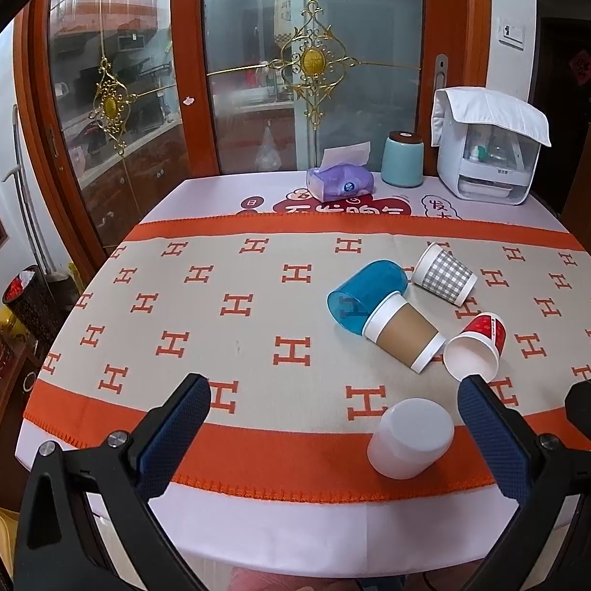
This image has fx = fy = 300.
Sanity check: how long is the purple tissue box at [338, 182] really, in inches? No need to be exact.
Roughly 6 inches
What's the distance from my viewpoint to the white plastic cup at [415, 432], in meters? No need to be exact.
Roughly 0.20 meters
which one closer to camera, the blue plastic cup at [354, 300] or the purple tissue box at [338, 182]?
The blue plastic cup
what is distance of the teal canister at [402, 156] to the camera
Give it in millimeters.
Roughly 665 millimeters
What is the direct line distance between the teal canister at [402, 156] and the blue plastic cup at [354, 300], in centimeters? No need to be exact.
Roughly 49 centimeters
